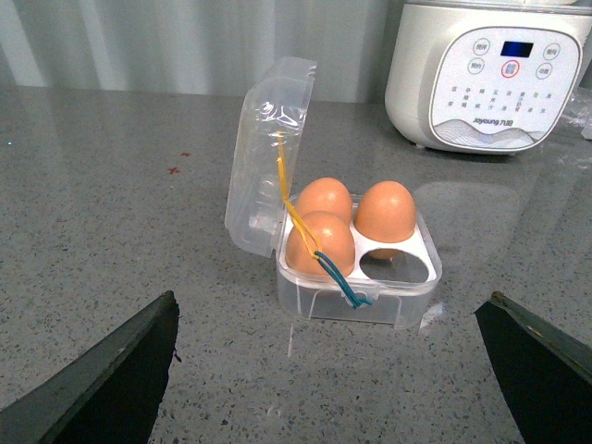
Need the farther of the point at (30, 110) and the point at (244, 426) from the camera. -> point at (30, 110)
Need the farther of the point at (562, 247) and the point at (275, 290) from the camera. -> point at (562, 247)
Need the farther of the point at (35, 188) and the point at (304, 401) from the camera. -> point at (35, 188)
